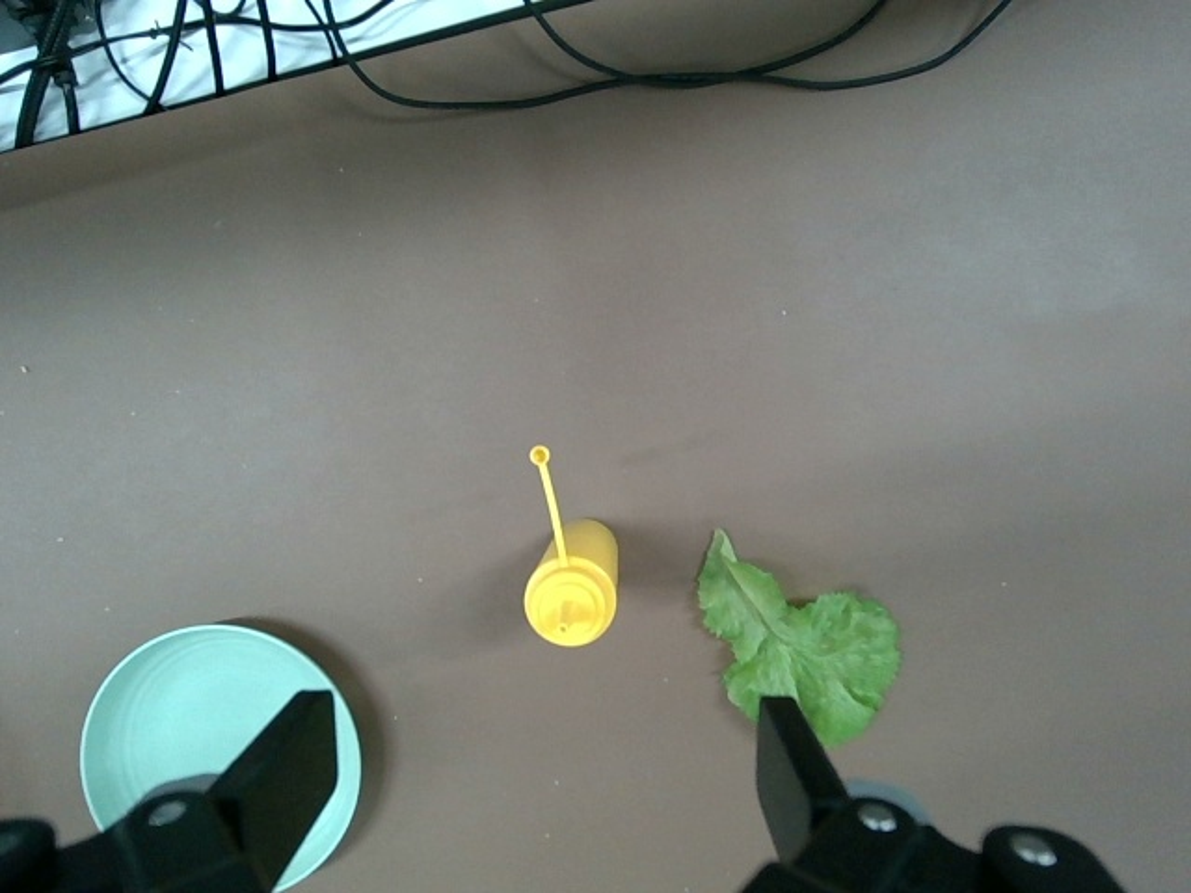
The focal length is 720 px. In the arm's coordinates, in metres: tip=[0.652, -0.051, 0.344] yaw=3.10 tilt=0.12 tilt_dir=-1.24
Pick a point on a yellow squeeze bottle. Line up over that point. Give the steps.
Yellow squeeze bottle: at (570, 586)
Spot straight below the gripper: (594, 557)
Offset right in the image ≈ -0.011 m
Offset up in the image ≈ -0.009 m
Image right, in the arm's axes = (cos(yaw), sin(yaw)) = (cos(3.10), sin(3.10)) = (-0.999, 0.042)
Image up, in the arm's axes = (-sin(yaw), cos(yaw)) = (-0.042, -0.999)
Move = offset right × image right + offset up × image up = -0.011 × (-0.999, 0.042) + (-0.009) × (-0.042, -0.999) = (0.011, 0.009) m
Target = tip + move = (0.652, -0.051) + (0.011, 0.009) = (0.663, -0.042) m
Length of the move = √(0.011² + 0.009²) = 0.014 m
Lined up to begin with (within 0.02 m)? 0.014 < 0.02, so yes
